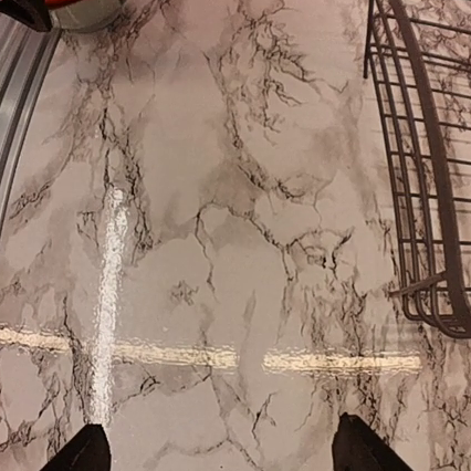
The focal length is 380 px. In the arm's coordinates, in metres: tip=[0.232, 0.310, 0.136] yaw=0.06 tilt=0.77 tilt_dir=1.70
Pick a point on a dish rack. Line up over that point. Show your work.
Dish rack: pixel (459, 62)
Where the gripper would land: (232, 401)
Gap right in the picture ≈ 0.216 m
Gap up in the picture ≈ 0.266 m
Picture right, in the arm's axes = (cos(yaw), sin(yaw)) = (cos(0.06), sin(0.06)) = (0.998, 0.060)
Picture up, in the arm's axes = (-sin(yaw), cos(yaw)) = (-0.060, 0.998)
Move = gap right × picture right + gap up × picture up = 0.216 × (0.998, 0.060) + 0.266 × (-0.060, 0.998) = (0.200, 0.278) m
Target = tip + move = (0.232, 0.310) + (0.200, 0.278) = (0.432, 0.588) m
Distance to move = √(0.200² + 0.278²) = 0.342 m
Lined up before the move (within 0.02 m)? 0.342 ≥ 0.02, so no
